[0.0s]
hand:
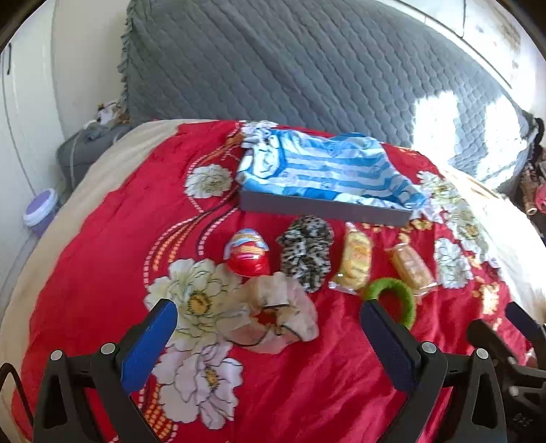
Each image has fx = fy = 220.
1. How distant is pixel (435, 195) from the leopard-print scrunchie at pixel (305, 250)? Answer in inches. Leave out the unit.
14.2
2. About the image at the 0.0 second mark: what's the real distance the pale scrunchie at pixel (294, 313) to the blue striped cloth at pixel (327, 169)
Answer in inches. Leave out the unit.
12.9
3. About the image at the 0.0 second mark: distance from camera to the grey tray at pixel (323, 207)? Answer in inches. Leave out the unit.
13.5
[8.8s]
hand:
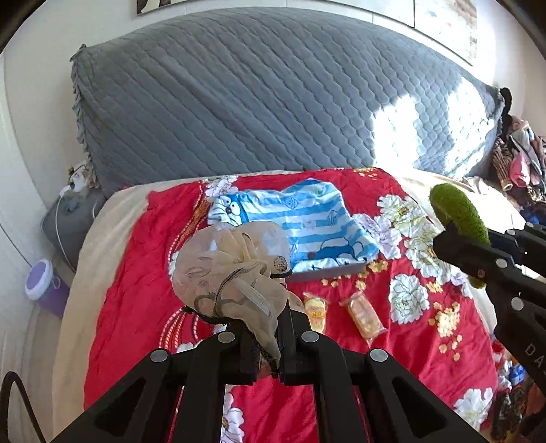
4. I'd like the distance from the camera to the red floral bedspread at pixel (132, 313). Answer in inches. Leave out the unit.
13.5
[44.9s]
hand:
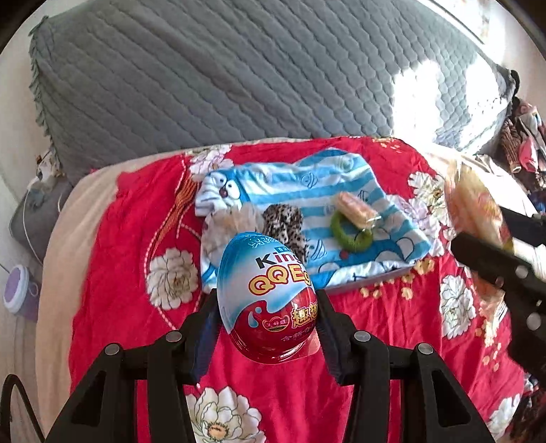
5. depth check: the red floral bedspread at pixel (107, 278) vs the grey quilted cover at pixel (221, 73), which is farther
grey quilted cover
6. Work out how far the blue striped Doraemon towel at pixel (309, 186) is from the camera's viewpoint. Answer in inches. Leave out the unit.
16.3
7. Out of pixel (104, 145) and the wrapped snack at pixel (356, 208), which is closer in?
wrapped snack at pixel (356, 208)
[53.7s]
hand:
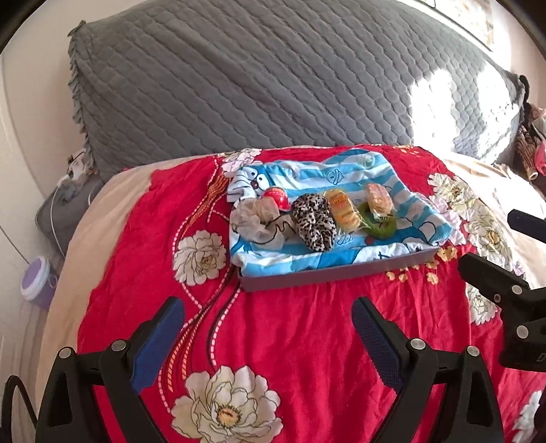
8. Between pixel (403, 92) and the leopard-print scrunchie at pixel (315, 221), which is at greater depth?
pixel (403, 92)
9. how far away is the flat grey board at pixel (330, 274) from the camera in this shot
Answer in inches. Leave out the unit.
10.9
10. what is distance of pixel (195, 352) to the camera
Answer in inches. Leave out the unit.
8.6
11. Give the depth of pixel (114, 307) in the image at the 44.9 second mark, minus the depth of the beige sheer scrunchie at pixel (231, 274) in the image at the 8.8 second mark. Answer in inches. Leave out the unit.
6.3
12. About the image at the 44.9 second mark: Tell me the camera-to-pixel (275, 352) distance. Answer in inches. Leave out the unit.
3.6
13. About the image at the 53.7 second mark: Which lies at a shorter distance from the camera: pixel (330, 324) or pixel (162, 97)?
pixel (330, 324)
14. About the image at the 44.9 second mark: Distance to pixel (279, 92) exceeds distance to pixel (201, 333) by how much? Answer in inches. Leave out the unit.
16.5
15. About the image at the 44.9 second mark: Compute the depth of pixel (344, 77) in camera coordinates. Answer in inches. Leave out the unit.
19.1
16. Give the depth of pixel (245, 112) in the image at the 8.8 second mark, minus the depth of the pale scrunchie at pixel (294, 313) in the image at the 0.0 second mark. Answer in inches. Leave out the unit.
16.9
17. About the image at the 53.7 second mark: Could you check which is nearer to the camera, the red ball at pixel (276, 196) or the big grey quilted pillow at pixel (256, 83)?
red ball
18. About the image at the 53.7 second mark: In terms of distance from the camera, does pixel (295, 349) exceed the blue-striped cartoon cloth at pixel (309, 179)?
no
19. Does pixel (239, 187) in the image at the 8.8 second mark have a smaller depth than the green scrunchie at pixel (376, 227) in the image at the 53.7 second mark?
no
